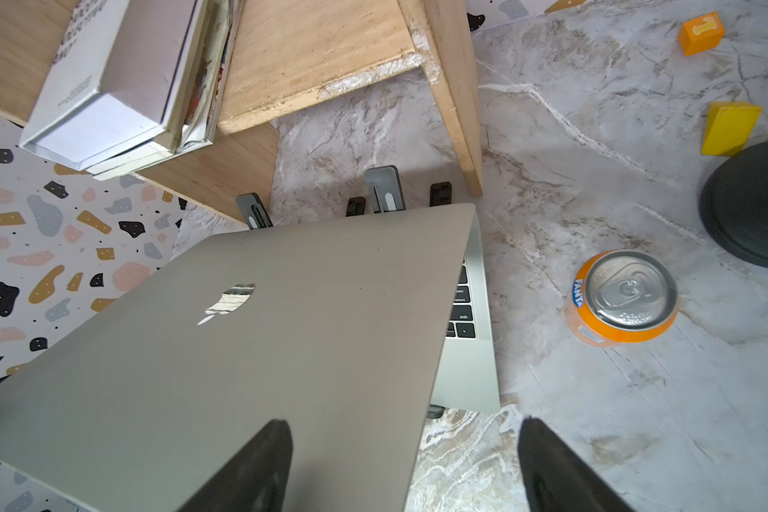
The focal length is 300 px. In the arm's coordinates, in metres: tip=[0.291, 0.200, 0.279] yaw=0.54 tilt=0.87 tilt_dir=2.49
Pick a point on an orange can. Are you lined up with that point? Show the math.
Orange can: at (624, 307)
Going straight down, the gripper lands at: (417, 430)
Offset right in the image ≈ 0.096 m
Offset up in the image ≈ 0.059 m
Image right, in the arm's axes = (cos(yaw), sin(yaw)) = (cos(0.54), sin(0.54)) = (0.858, 0.514)
Image up, in the arm's axes = (-sin(yaw), cos(yaw)) = (-0.514, 0.858)
Move = offset right × image right + offset up × image up = 0.096 × (0.858, 0.514) + 0.059 × (-0.514, 0.858) = (0.052, 0.100) m
Goal = tip + move = (0.291, 0.200) + (0.052, 0.100) = (0.343, 0.300) m
Distance to move = √(0.052² + 0.100²) = 0.113 m
Lined up (within 0.02 m)? 0.113 ≥ 0.02, so no
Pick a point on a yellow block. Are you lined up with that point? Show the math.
Yellow block: at (733, 117)
Going straight down, the gripper lands at: (417, 430)
Offset right in the image ≈ 0.234 m
Offset up in the image ≈ 0.237 m
Image right, in the arm's axes = (cos(yaw), sin(yaw)) = (cos(0.54), sin(0.54)) = (0.858, 0.514)
Image up, in the arm's axes = (-sin(yaw), cos(yaw)) = (-0.514, 0.858)
Move = offset right × image right + offset up × image up = 0.234 × (0.858, 0.514) + 0.237 × (-0.514, 0.858) = (0.079, 0.324) m
Goal = tip + move = (0.291, 0.200) + (0.079, 0.324) = (0.370, 0.524) m
Distance to move = √(0.079² + 0.324²) = 0.333 m
Lined up (within 0.02 m)? 0.333 ≥ 0.02, so no
